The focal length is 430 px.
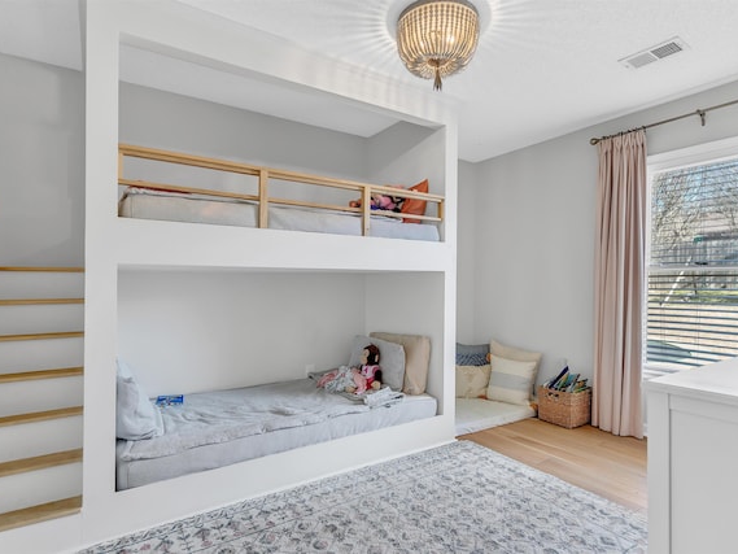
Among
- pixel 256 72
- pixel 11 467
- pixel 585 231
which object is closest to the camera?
pixel 11 467

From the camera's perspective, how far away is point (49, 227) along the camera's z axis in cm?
299

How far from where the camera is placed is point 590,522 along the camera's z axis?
7.15 ft

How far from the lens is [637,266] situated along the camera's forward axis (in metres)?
3.28

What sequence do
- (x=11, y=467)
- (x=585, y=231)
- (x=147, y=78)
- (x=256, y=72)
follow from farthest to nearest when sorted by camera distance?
1. (x=585, y=231)
2. (x=147, y=78)
3. (x=256, y=72)
4. (x=11, y=467)

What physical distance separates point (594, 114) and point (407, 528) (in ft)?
11.1

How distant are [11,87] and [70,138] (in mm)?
418

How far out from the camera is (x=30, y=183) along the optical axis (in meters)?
2.93

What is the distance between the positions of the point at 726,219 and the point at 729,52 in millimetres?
1112

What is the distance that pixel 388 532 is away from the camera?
212 centimetres

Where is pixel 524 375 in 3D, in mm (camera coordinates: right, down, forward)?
(1489, 942, 4048)

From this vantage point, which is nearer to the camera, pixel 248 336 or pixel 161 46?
pixel 161 46

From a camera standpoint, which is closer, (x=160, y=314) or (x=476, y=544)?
(x=476, y=544)

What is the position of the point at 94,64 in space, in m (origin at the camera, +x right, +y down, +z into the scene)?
(-1.32, -1.02, 2.09)

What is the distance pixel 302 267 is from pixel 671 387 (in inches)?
79.1

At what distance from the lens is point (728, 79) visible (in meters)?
2.86

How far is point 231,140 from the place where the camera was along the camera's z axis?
3.62m

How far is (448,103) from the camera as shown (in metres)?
3.29

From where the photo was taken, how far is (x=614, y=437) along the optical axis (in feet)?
11.0

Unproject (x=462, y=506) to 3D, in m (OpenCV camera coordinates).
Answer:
(0.52, 1.27, 2.35)

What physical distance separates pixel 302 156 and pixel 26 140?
6.58 ft

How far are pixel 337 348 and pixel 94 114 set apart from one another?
2.72 meters

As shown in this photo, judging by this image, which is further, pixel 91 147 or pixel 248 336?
pixel 248 336
